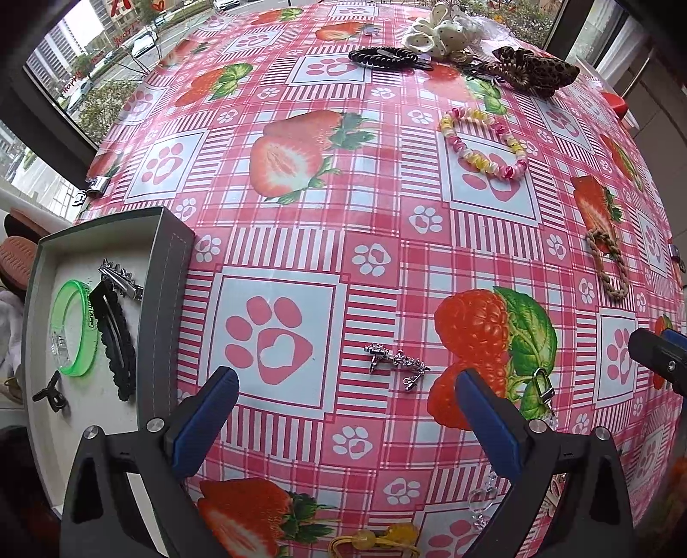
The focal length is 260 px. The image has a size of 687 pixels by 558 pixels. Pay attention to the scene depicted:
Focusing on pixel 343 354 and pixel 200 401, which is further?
pixel 343 354

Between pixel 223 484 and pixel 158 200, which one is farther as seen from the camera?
pixel 158 200

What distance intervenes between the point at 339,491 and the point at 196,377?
9.9cm

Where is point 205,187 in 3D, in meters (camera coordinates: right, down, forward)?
(-0.097, -0.073, 0.154)

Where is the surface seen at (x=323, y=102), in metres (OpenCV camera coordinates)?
(-0.018, -0.150, 0.169)

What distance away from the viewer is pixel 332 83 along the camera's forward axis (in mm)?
175

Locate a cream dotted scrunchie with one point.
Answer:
(437,31)

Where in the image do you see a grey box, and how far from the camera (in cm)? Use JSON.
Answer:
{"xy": [170, 274], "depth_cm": 12.2}

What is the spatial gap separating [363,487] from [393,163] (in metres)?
0.189

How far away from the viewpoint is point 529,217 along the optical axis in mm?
142

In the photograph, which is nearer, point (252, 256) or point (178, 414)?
point (178, 414)

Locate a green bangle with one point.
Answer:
(71, 328)

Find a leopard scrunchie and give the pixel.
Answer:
(536,71)

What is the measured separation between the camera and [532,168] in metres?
0.152

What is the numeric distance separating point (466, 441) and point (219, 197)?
20.7cm

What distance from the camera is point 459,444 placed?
114 millimetres

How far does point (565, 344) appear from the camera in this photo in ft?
0.402

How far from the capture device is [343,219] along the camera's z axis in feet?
0.468

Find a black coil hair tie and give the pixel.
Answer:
(384, 56)

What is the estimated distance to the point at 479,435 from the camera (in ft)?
0.265

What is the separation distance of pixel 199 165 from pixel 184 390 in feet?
0.513

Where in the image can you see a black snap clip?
(114, 343)

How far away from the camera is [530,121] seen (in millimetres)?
167
